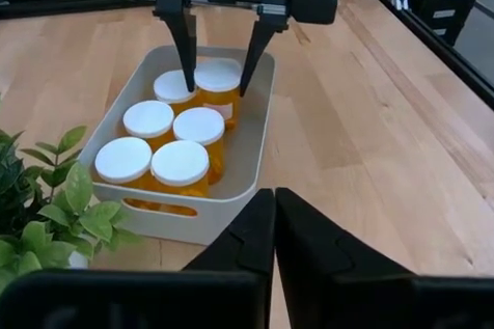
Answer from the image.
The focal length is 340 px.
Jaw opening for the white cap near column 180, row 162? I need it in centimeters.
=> 4.2 centimeters
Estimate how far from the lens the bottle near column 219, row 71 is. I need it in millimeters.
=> 319 millimeters
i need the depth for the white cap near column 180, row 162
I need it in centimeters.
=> 24.6 centimeters
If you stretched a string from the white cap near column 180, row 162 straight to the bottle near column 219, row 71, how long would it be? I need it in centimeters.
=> 11.3 centimeters
